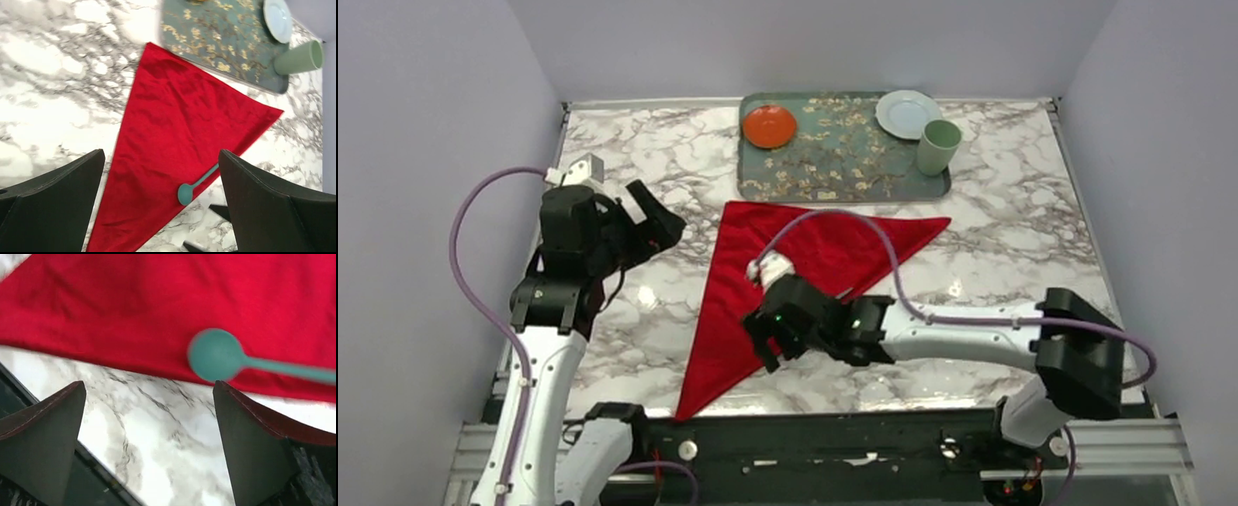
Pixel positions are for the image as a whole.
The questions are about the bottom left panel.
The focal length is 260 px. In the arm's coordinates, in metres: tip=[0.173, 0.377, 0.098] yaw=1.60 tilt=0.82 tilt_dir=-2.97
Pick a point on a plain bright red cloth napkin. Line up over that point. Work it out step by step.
Plain bright red cloth napkin: pixel (144, 280)
Spot straight below the gripper: (164, 371)
Error right in the picture ≈ -0.016 m
Error up in the picture ≈ 0.076 m
Picture right, in the arm's axes = (cos(yaw), sin(yaw)) = (cos(1.60), sin(1.60)) = (-0.029, 1.000)
Picture up, in the arm's axes = (-sin(yaw), cos(yaw)) = (-1.000, -0.029)
Move = error right × picture right + error up × picture up = -0.016 × (-0.029, 1.000) + 0.076 × (-1.000, -0.029) = (-0.076, -0.018) m
New position = tip + move = (0.173, 0.377) + (-0.076, -0.018) = (0.097, 0.359) m
Distance to move = √((-0.076)² + (-0.018)²) = 0.078 m
Lined up already (within 0.02 m)? 0.078 ≥ 0.02, so no
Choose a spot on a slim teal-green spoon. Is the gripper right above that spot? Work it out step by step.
Slim teal-green spoon: pixel (216, 355)
Spot straight below the gripper: (164, 371)
Error right in the picture ≈ 0.042 m
Error up in the picture ≈ 0.013 m
Picture right, in the arm's axes = (cos(yaw), sin(yaw)) = (cos(1.60), sin(1.60)) = (-0.029, 1.000)
Picture up, in the arm's axes = (-sin(yaw), cos(yaw)) = (-1.000, -0.029)
Move = error right × picture right + error up × picture up = 0.042 × (-0.029, 1.000) + 0.013 × (-1.000, -0.029) = (-0.014, 0.042) m
New position = tip + move = (0.173, 0.377) + (-0.014, 0.042) = (0.159, 0.419) m
Distance to move = √((-0.014)² + 0.042²) = 0.044 m
Lined up (within 0.02 m)? 0.044 ≥ 0.02, so no
